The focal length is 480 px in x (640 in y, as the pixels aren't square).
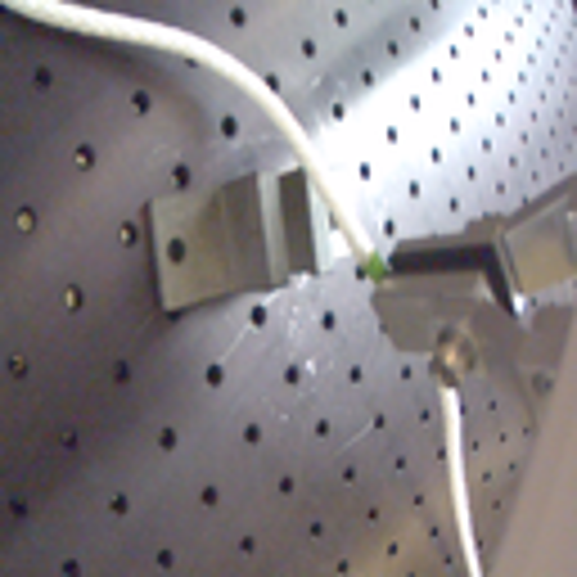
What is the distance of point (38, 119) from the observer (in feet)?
0.428

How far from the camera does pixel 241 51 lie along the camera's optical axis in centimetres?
17.2

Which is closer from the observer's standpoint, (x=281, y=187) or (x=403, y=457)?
(x=281, y=187)

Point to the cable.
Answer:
(304, 146)

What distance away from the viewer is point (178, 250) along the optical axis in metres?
0.163

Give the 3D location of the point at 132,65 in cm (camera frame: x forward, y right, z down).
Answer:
(14.8, -5.4, -5.8)

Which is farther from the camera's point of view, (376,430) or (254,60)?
(376,430)

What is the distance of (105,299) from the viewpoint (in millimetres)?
145

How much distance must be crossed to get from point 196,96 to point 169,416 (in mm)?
85

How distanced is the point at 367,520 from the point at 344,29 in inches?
6.78

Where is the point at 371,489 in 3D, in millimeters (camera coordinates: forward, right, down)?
(215, 37, 70)

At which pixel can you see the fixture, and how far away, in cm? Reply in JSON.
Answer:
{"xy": [232, 241], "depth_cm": 16.3}

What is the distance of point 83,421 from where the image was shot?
0.141m

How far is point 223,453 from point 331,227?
0.082 m

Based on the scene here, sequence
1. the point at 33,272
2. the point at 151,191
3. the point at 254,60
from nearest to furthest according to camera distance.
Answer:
the point at 33,272 → the point at 151,191 → the point at 254,60

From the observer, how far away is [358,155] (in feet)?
0.680

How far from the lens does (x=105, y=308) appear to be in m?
0.145

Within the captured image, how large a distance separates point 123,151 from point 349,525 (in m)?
0.154

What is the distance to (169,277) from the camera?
0.153 meters
